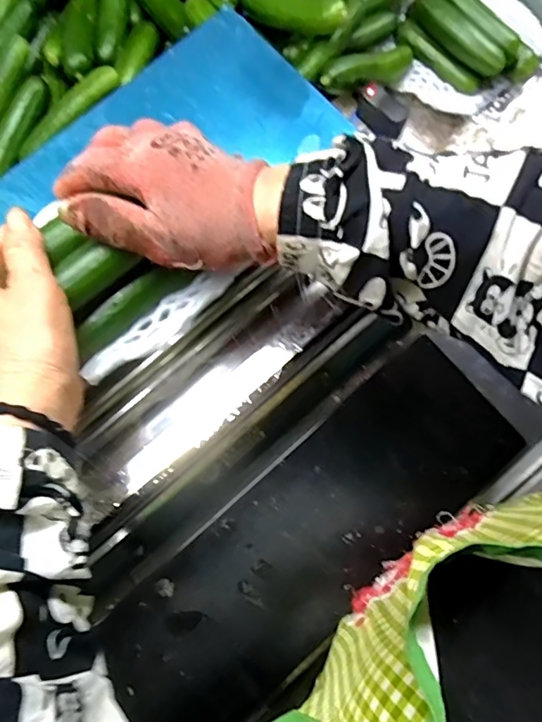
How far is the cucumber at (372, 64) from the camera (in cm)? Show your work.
Opposite edges: (320, 78), (412, 61)
True size ≈ 9.9 cm
Apparent size = √((412 - 320)² + (78 - 61)²) = 94 px
Focal length ≈ 510 px
Depth = focal length · true size / apparent size = 510 · 9.9 / 94 = 53.7 cm
